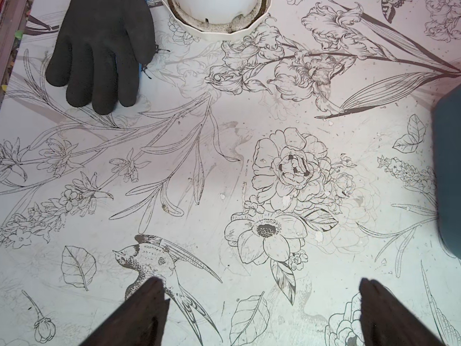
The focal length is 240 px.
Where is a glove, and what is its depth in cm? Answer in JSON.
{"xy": [105, 40], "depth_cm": 30.3}
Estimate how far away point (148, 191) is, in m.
0.293
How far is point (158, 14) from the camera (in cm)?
35.2
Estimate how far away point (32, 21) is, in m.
0.328
